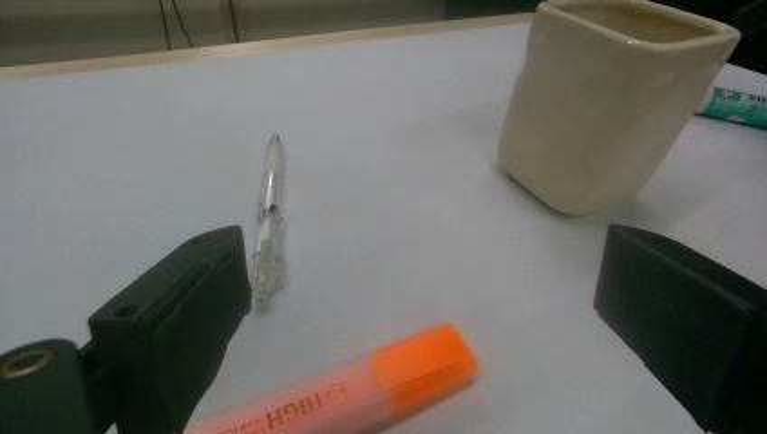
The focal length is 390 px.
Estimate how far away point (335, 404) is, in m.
0.141
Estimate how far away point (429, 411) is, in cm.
15.6
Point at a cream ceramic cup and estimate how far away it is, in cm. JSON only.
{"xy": [626, 58], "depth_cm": 17.8}
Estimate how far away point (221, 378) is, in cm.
15.9
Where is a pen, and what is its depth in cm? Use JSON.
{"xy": [266, 255], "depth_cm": 19.7}
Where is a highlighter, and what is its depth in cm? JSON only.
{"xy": [371, 391], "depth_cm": 14.6}
